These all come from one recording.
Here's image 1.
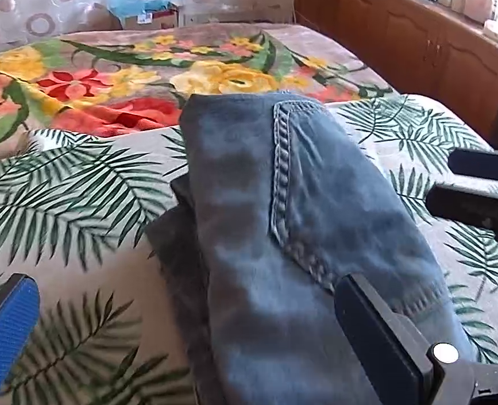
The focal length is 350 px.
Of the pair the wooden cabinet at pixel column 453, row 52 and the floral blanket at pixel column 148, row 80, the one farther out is the wooden cabinet.
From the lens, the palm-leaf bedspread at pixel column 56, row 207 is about 0.249 meters away.
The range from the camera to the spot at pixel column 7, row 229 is 0.226 meters.
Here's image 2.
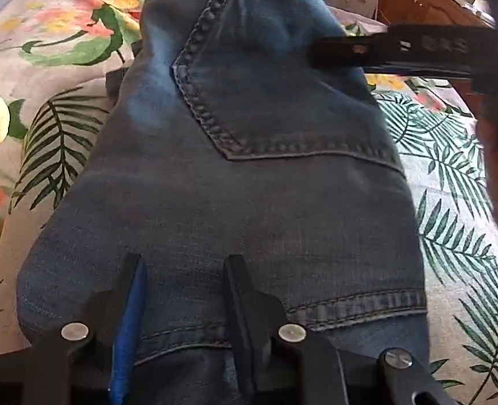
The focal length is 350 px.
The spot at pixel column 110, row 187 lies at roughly 0.134 meters from the camera.
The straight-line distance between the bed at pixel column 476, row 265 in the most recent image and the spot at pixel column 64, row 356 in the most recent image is 0.253 meters.
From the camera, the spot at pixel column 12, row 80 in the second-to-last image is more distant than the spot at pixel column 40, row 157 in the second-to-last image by 0.497 meters.
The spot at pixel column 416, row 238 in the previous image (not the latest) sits 0.178 meters from the camera.
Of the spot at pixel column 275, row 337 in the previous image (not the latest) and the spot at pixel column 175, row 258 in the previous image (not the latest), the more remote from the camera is the spot at pixel column 175, row 258 in the previous image (not the latest).
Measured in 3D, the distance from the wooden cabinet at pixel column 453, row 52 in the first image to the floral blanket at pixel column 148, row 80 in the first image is 1.184 meters.
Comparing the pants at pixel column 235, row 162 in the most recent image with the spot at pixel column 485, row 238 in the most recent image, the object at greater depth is the spot at pixel column 485, row 238 in the most recent image.
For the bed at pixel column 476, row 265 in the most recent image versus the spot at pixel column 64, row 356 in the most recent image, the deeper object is the bed at pixel column 476, row 265 in the most recent image.
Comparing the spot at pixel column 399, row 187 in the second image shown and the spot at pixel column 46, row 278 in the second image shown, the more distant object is the spot at pixel column 399, row 187 in the second image shown.
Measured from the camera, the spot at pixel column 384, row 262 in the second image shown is 0.130 meters away.
